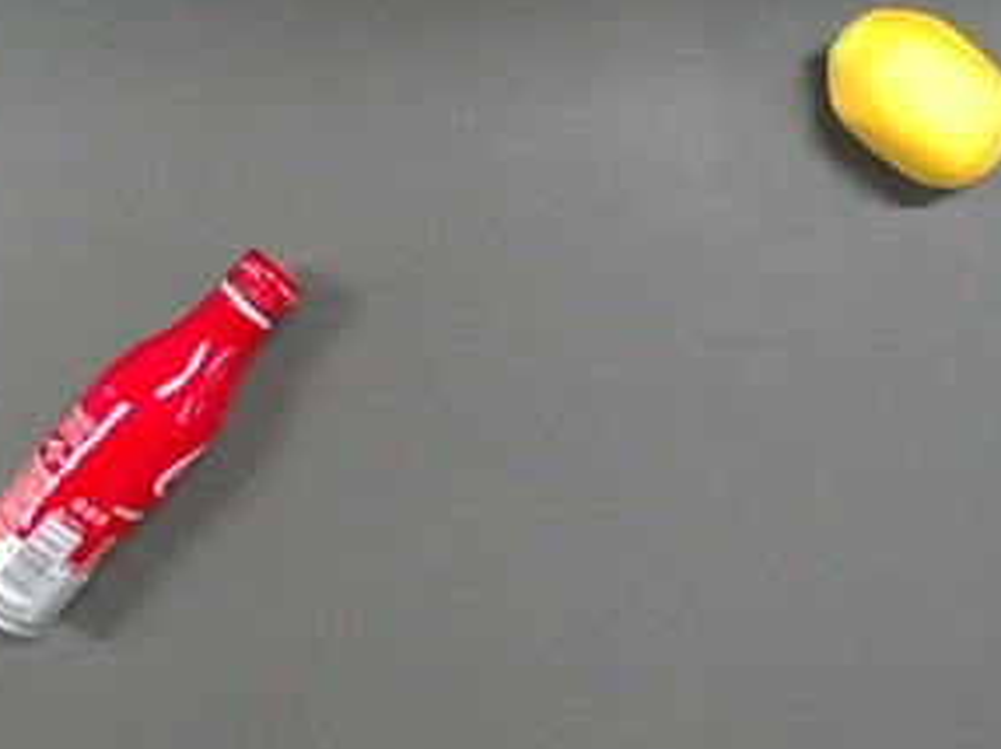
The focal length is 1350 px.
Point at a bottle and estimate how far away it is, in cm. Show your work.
Location: (127, 439)
Edge pixels: (81, 400), (173, 481)
Span in pixels = √((173 − 81)² + (481 − 400)²) = 123 px
Actual span ≈ 4.7 cm
Depth = focal length × actual span / span in pixels = 1350 × 4.7 / 123 = 51.6 cm
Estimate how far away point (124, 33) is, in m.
0.566
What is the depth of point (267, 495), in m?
0.588
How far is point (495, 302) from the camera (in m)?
0.575
